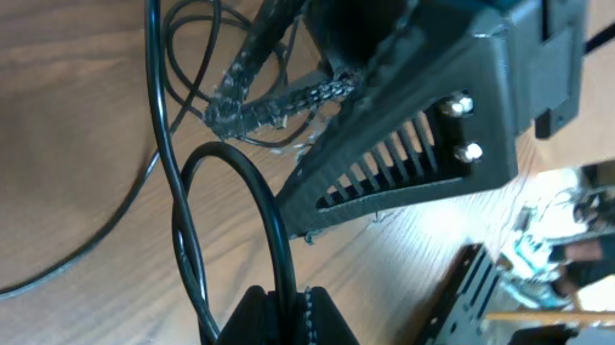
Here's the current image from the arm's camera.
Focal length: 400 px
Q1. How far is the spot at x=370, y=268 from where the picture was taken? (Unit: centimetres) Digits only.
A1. 42.6

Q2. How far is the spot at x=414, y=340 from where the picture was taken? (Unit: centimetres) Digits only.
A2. 44.2

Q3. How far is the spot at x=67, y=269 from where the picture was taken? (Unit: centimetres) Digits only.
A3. 24.6

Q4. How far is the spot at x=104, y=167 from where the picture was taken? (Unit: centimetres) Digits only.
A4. 27.5

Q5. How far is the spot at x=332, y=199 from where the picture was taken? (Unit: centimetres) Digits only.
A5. 12.3

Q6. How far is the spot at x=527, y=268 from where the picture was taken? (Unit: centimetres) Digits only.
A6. 160.1

